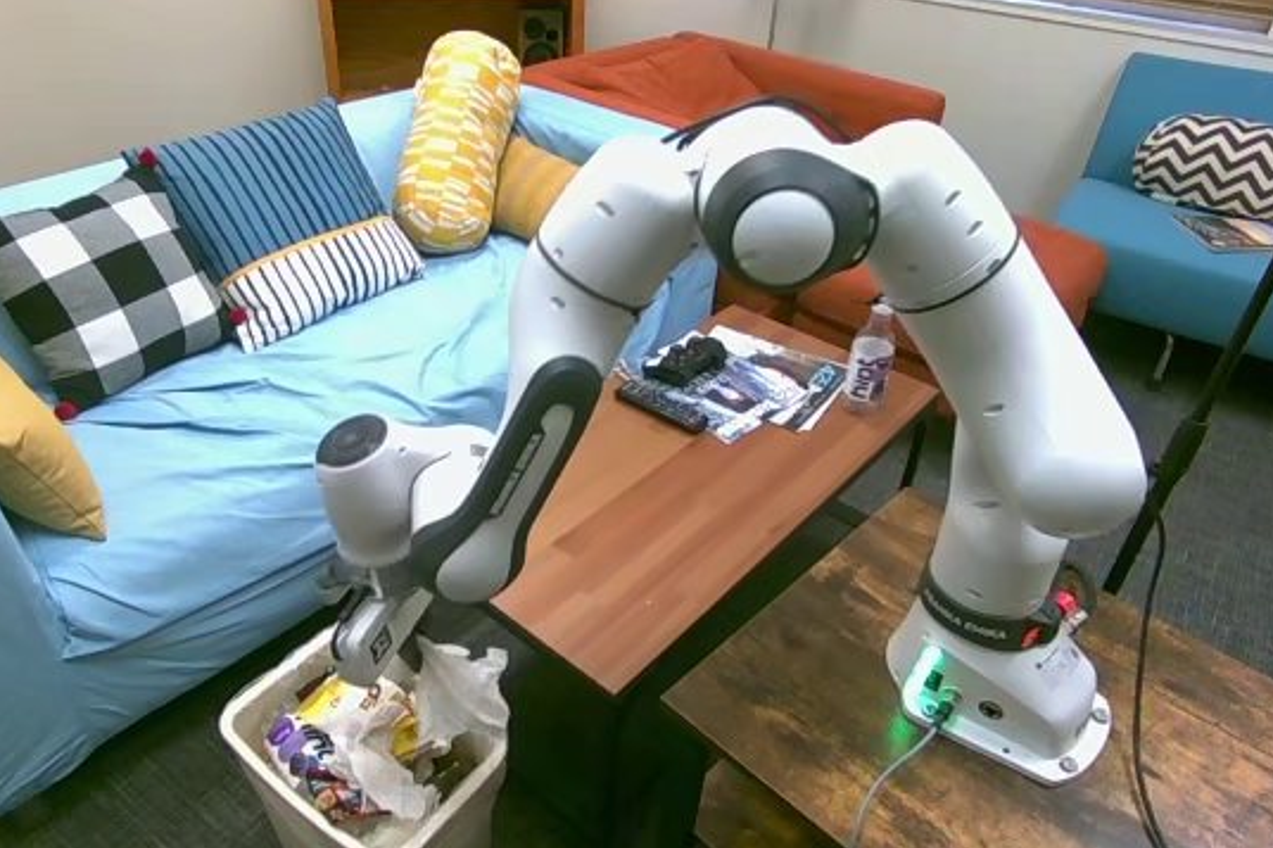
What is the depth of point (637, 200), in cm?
71.9
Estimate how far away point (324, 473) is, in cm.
84.6
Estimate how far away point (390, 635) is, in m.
0.962
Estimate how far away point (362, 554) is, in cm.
89.6
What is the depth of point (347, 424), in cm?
87.1
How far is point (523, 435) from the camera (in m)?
0.768
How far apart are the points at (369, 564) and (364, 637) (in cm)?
7.5
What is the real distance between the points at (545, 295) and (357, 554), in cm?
32.3
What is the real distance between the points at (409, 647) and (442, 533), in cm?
27.4
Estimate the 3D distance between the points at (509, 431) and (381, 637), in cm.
30.2
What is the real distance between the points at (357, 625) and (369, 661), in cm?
4.6
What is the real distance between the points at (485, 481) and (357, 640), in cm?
23.9
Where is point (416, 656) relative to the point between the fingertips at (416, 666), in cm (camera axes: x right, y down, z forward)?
0.5, -1.9, -3.1
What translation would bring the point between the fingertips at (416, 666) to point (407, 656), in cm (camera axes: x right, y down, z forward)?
-0.5, -1.9, -3.2
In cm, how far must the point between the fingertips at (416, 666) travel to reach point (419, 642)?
4.9
